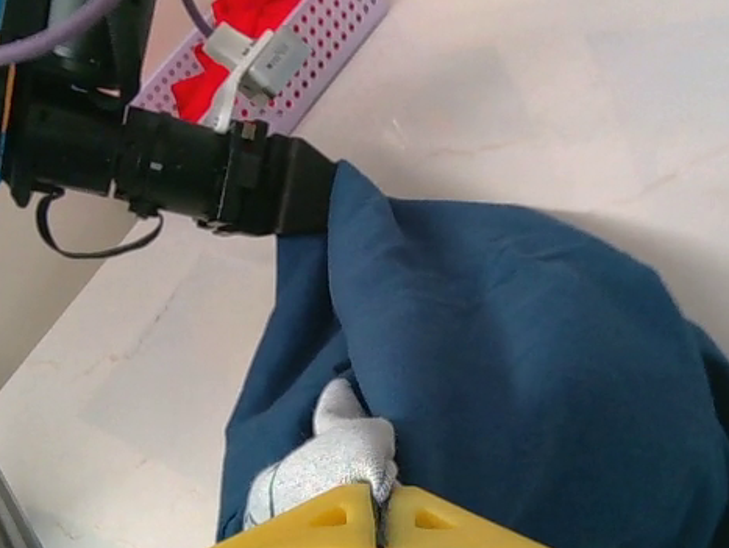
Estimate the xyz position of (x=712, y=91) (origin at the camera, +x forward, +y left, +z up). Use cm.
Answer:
(36.1, -20.6, 10.8)

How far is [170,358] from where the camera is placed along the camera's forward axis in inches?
20.31

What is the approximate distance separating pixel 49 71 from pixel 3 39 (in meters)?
0.022

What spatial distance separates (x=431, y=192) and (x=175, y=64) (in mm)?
493

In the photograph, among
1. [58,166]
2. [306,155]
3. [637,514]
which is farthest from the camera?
[306,155]

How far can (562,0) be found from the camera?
0.513 m

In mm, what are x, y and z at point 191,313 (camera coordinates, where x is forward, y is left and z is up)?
(543, 153, -35)

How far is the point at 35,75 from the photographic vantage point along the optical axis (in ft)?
1.003

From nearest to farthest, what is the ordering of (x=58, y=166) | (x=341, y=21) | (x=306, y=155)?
(x=58, y=166) < (x=306, y=155) < (x=341, y=21)

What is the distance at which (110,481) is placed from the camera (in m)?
0.457

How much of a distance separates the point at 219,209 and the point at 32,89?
0.350ft

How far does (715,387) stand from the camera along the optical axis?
22.3cm

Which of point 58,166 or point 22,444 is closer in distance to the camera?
point 58,166

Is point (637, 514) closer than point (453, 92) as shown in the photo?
Yes

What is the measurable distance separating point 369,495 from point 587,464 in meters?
0.103

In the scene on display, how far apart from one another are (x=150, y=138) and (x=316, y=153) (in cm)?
9.4

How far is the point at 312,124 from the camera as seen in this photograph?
25.16 inches

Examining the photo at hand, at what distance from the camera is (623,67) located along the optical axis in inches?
16.46

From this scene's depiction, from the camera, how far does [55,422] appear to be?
56.1cm

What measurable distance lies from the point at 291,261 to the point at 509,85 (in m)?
0.240

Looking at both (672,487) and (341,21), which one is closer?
(672,487)

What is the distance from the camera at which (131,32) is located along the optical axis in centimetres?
31.6

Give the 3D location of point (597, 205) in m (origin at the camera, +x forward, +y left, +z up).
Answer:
(0.358, -0.136, 0.040)
